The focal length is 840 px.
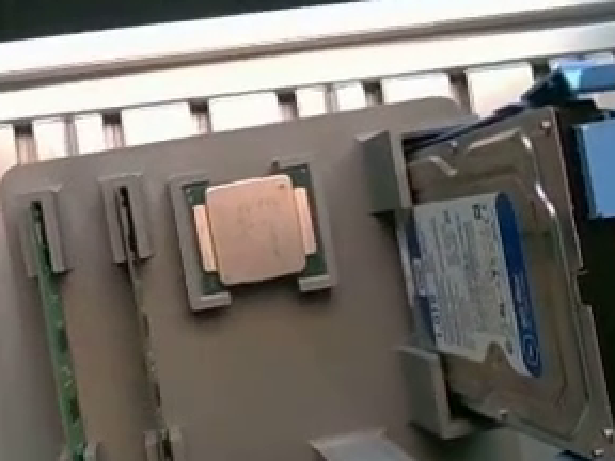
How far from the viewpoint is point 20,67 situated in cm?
36.3

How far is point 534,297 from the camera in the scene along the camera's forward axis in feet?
0.883

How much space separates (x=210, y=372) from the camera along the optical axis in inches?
14.44

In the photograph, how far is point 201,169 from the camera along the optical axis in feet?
1.214

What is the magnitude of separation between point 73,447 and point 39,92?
156mm

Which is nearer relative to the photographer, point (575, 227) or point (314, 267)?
point (575, 227)

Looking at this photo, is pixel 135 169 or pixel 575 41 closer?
pixel 135 169

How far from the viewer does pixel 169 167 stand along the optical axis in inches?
14.47

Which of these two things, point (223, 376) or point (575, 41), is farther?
point (575, 41)

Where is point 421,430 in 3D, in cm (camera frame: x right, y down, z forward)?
(4.9, 8.8, 38.7)

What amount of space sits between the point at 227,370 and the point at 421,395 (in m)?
0.082

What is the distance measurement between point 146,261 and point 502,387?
0.153 metres

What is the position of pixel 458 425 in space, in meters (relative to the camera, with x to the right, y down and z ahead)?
(0.058, 0.078, 0.351)

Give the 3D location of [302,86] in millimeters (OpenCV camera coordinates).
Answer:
(-3, -66, 390)

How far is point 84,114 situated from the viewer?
0.369 m

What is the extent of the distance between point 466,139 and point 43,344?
19.7 cm

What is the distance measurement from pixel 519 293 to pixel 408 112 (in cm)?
13.9

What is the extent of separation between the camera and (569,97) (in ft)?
0.816

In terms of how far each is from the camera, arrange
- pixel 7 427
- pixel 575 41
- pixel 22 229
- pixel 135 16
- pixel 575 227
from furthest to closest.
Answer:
pixel 135 16
pixel 575 41
pixel 7 427
pixel 22 229
pixel 575 227

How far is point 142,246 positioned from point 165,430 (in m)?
0.079

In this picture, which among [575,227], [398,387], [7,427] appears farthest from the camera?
[398,387]

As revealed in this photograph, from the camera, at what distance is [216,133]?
1.226 feet

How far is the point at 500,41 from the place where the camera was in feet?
1.344
